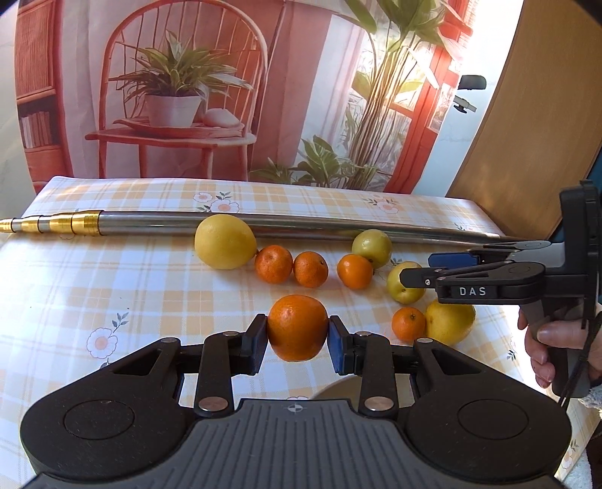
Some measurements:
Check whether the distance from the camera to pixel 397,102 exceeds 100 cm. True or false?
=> false
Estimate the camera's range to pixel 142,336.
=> 21.2 cm
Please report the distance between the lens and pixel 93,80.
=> 44.9 cm
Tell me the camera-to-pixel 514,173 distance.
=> 51.7 cm
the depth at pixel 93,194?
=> 33.4 cm
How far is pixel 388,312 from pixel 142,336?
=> 24.7 cm
